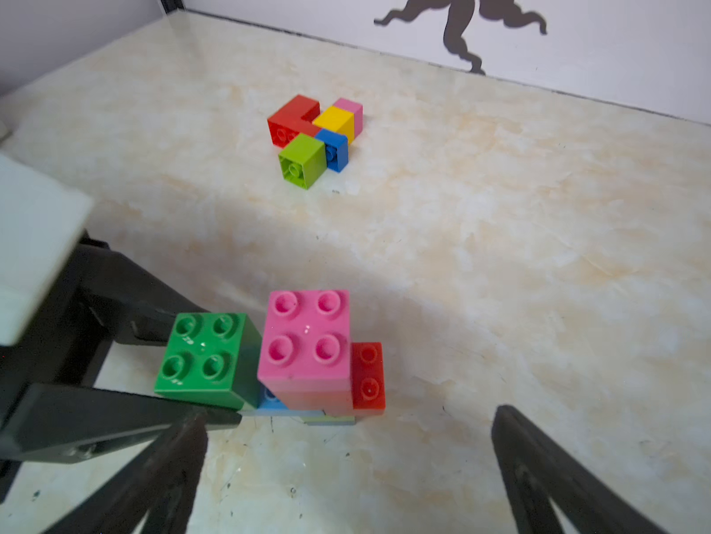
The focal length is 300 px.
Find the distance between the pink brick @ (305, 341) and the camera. approximately 11 centimetres
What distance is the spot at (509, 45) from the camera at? approximately 43 centimetres
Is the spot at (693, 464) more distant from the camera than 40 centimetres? nope
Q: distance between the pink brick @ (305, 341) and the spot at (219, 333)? approximately 5 centimetres
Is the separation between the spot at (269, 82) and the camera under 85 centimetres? yep
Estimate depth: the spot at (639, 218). approximately 29 centimetres
